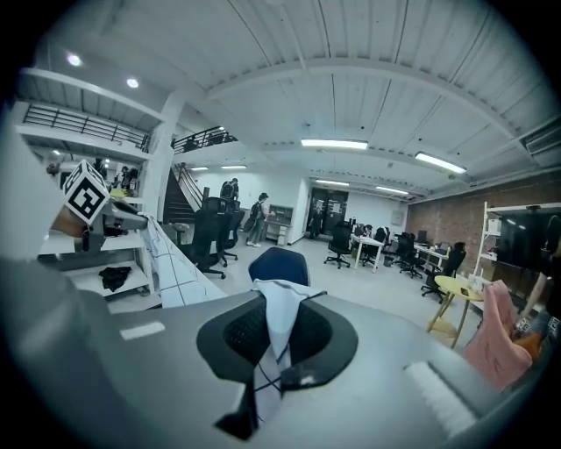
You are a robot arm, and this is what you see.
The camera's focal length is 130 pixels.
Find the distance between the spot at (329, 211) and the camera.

approx. 4.63 m

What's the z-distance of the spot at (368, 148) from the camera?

approx. 2.40 m

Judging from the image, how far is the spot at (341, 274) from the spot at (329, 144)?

approx. 2.54 m

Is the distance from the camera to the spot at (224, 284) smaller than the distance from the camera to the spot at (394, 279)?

yes

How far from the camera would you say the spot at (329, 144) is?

approx. 2.07 m

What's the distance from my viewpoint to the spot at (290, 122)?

approx. 2.16 m

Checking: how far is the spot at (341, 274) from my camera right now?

approx. 2.50 m

